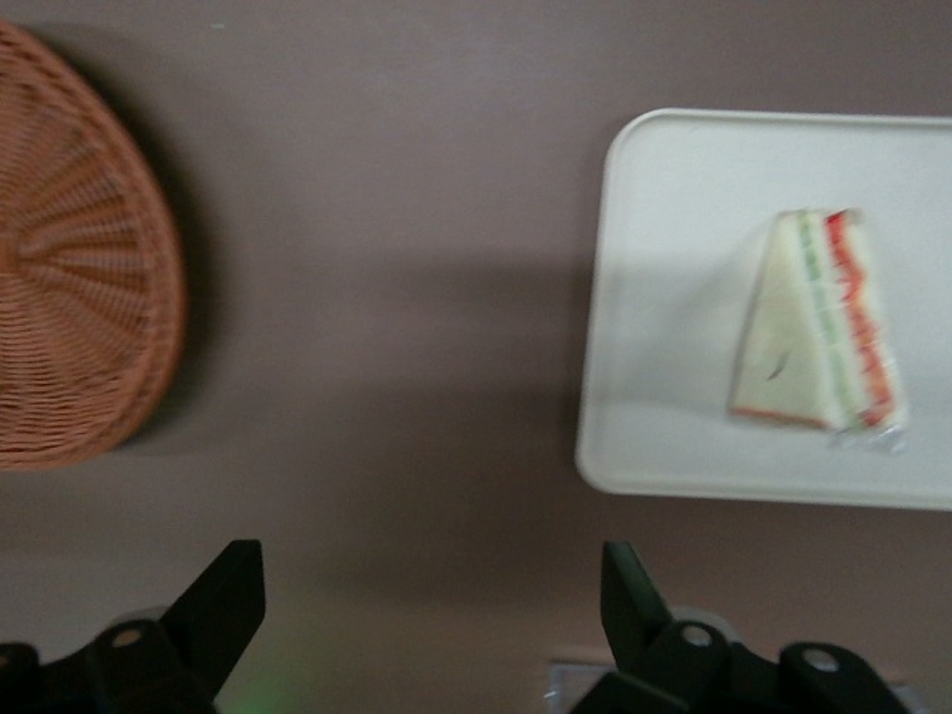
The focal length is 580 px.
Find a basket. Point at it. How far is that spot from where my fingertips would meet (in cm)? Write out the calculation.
Where the fingertips would meet: pixel (437, 549), depth ≈ 16.3 cm
Basket: pixel (91, 264), depth ≈ 38.7 cm
Ahead = object depth − fingertip depth = 38.7 − 16.3 = 22.4 cm
Right of the fingertips ≈ -25.1 cm
Down from the fingertips ≈ -12.1 cm
Distance = √(ahead² + right² + down²) = √(22.4² + (-25.1)² + (-12.1)²) = 35.8 cm
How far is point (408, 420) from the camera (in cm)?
43.6
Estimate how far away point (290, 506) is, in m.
0.466
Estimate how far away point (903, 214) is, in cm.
37.0
